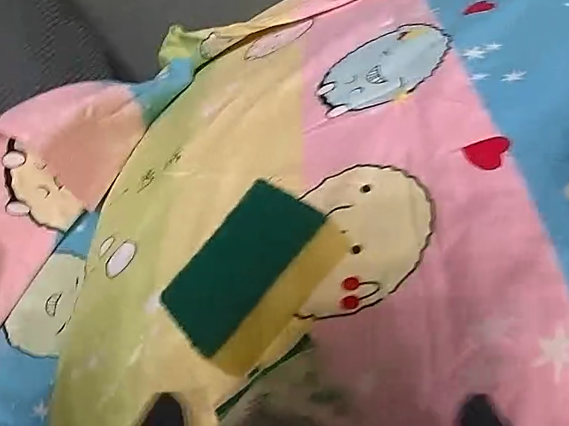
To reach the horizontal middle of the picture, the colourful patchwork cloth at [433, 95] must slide left.
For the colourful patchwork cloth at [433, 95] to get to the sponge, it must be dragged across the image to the left.
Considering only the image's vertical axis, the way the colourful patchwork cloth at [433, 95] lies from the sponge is up.
